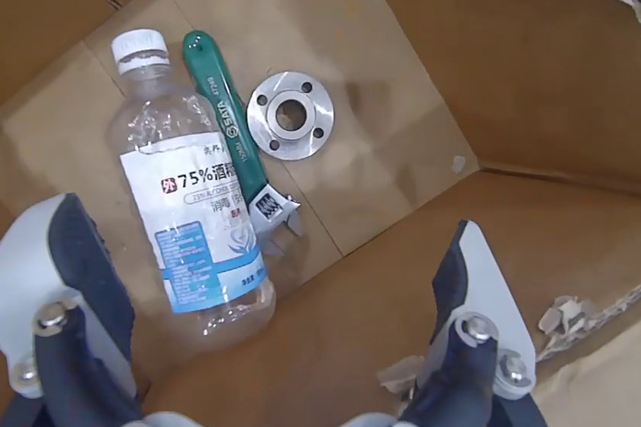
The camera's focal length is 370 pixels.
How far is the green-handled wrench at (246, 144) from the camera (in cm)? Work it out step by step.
Real span ≈ 14.0 cm
Edges: (199, 30), (280, 225)
Span in pixels = √((280 − 199)² + (225 − 30)²) = 211 px
Depth = focal length × real span ÷ span in pixels = 370 × 14.0 ÷ 211 = 24.5 cm
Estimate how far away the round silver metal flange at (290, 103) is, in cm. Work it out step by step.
Real span ≈ 5.8 cm
Edges: (290, 72), (290, 159)
Span in pixels = 159 − 72 = 87 px
Depth = focal length × real span ÷ span in pixels = 370 × 5.8 ÷ 87 = 24.7 cm
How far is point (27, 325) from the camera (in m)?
0.083
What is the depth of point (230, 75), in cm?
24.2
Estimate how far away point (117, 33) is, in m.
0.239
